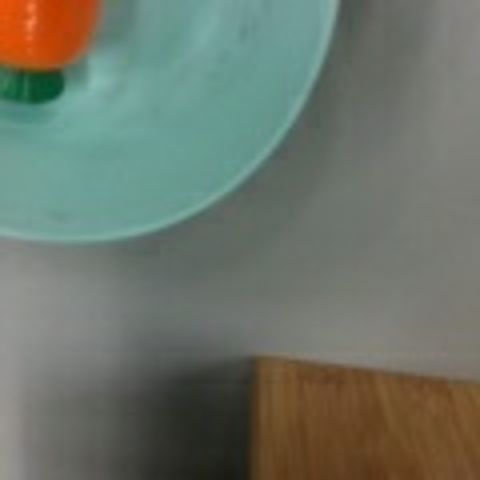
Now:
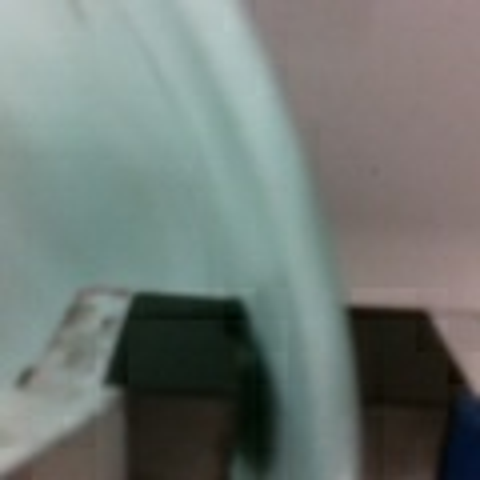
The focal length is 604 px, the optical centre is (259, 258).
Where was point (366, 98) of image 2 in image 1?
out of view
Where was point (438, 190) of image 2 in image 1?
out of view
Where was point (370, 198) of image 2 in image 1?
out of view
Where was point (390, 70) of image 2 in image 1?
out of view
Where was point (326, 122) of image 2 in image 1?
out of view
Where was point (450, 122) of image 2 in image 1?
out of view
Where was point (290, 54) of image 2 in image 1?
out of view
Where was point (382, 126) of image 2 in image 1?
out of view
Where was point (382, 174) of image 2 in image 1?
out of view
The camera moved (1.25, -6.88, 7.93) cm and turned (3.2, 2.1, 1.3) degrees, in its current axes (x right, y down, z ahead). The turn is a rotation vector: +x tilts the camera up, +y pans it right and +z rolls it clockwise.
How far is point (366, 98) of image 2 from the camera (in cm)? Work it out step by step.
Match in image 1: out of view, so can't triangulate
Depth: about 8.7 cm
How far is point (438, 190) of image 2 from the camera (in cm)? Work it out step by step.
Match in image 1: out of view, so can't triangulate
Depth: about 9.3 cm
